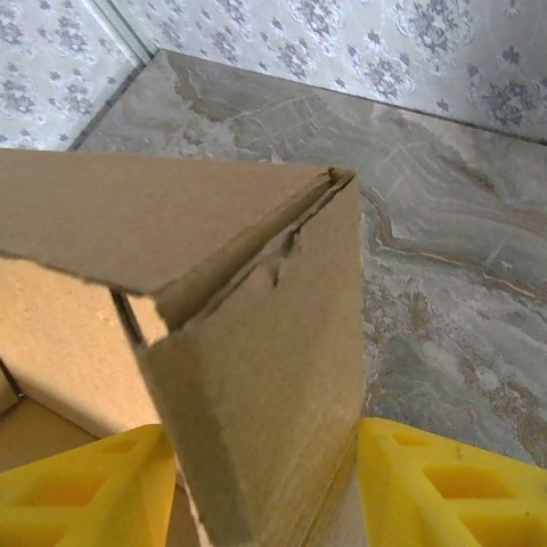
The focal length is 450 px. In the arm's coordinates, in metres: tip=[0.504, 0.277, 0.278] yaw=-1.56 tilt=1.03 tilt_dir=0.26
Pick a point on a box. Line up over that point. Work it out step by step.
Box: at (179, 293)
Spot straight below the gripper: (265, 442)
Error right in the image: about 0.011 m (measured parallel to the ground, though from here the point appears left of the landing spot)
Error up in the image: about 0.008 m
Image right, in the arm's axes = (cos(yaw), sin(yaw)) = (cos(-1.56), sin(-1.56)) = (0.011, -1.000)
Image up, in the arm's axes = (-sin(yaw), cos(yaw)) = (1.000, 0.011)
Move = error right * image right + error up * image up = 0.011 * (0.011, -1.000) + 0.008 * (1.000, 0.011) = (0.008, -0.011) m
New position = tip + move = (0.504, 0.277) + (0.008, -0.011) = (0.512, 0.266) m
Length of the move = sqrt(0.008^2 + (-0.011)^2) = 0.014 m
Lined up to begin with (within 0.02 m)? 0.014 < 0.02, so yes
